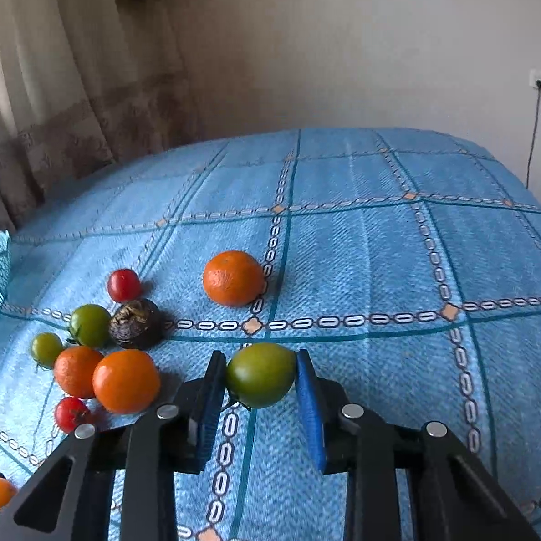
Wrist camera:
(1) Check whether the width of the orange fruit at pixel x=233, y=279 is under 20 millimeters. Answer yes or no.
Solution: No
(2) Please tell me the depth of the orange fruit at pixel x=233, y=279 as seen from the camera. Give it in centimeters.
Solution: 17.3 centimeters
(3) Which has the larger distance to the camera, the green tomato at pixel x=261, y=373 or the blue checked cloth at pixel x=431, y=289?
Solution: The blue checked cloth
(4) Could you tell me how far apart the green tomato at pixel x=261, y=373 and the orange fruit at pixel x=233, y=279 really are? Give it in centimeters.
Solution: 7.8 centimeters
